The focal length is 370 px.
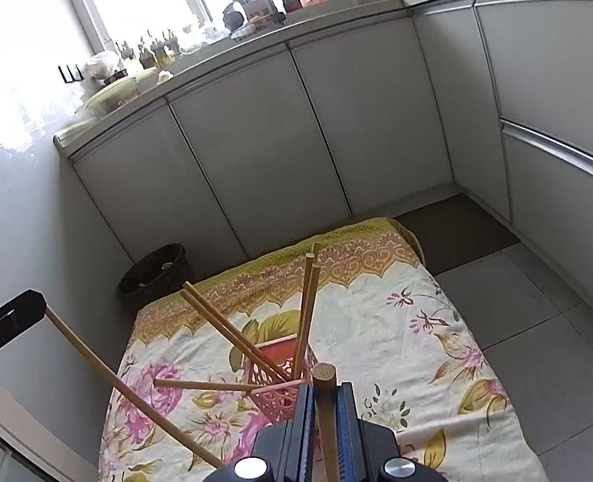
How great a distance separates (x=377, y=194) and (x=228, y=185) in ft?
1.679

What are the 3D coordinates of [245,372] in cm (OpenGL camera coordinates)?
(-8.0, -19.7, -54.1)

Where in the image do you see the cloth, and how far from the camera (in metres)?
[392, 329], 0.508 metres

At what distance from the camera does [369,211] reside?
1324mm

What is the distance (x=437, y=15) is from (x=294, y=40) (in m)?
0.424

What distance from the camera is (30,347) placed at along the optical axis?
2.200ft

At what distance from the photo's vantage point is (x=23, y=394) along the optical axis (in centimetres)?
58.5

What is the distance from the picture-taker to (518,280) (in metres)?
0.882

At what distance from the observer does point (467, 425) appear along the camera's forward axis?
33.2cm

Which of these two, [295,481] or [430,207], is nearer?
[295,481]

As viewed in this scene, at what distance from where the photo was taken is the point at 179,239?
50.71 inches

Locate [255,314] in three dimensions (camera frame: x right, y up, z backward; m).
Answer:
(-0.074, -0.131, -0.660)

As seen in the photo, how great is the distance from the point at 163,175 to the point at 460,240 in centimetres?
98.6

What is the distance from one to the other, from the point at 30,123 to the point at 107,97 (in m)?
0.343

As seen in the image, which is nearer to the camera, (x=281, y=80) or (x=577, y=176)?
(x=577, y=176)

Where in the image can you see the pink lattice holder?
(280,384)

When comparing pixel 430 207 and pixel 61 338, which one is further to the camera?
pixel 430 207

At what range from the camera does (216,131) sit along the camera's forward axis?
3.734 feet

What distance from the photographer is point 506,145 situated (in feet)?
2.709
